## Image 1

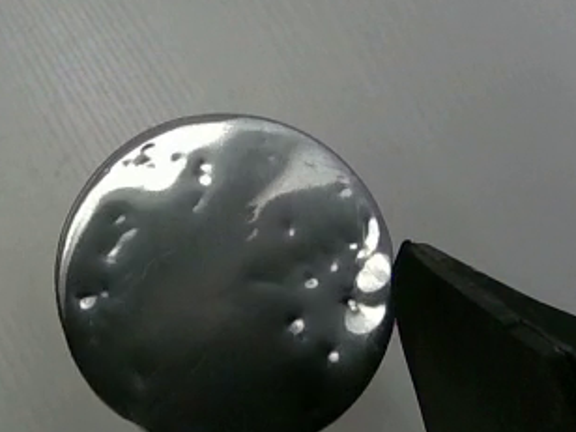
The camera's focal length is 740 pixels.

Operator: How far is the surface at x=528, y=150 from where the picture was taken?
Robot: 29.7cm.
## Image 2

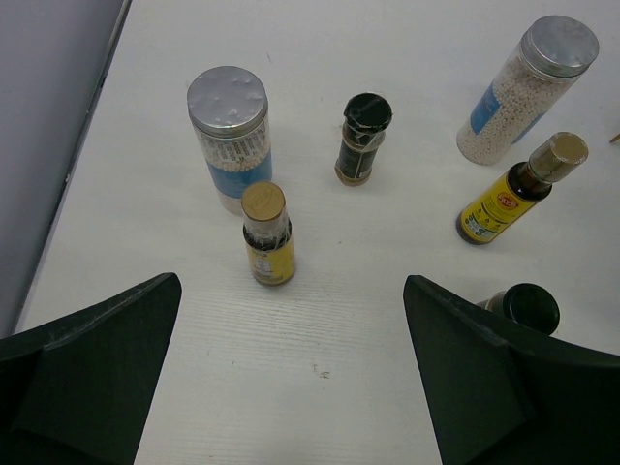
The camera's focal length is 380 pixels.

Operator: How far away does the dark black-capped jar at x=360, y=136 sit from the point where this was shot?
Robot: 32.7cm.
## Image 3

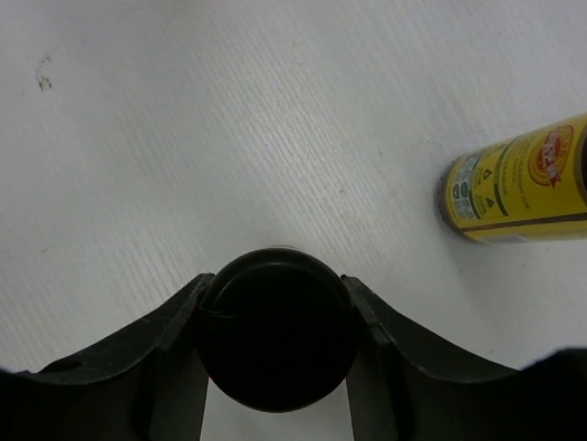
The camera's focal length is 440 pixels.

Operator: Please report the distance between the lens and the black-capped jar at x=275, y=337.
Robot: 11.0cm.
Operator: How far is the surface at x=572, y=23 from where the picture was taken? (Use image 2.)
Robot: 30.5cm.
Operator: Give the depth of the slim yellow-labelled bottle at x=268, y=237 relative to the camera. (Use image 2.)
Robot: 26.5cm.
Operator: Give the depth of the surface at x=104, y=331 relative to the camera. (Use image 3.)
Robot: 20.9cm.
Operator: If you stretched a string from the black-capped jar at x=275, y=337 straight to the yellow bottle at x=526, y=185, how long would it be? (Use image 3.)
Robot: 9.4cm.
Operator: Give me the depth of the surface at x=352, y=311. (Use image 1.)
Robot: 12.8cm.
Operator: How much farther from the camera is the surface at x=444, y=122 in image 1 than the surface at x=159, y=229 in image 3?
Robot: 7.8cm.
